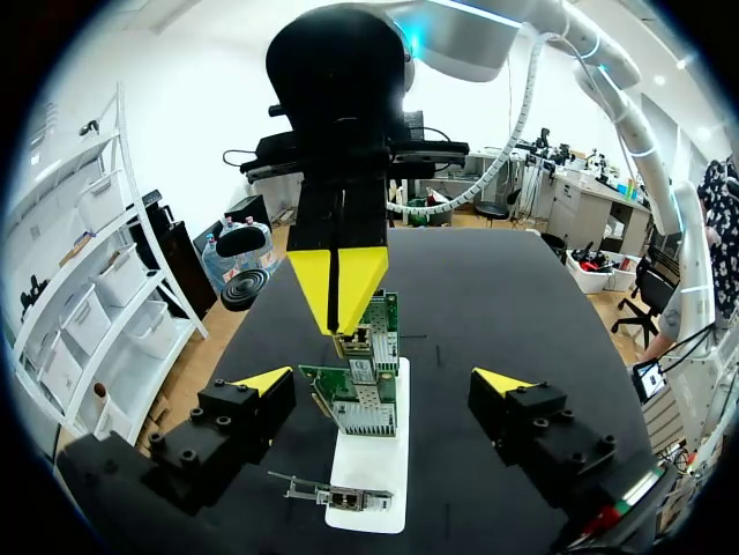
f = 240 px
1. What is the depth value of the spot at column 351, row 226?
11 cm
2. What is the depth value of the cards at column 368, row 399?
16 cm
3. What is the depth value of the spot at column 392, row 125?
12 cm
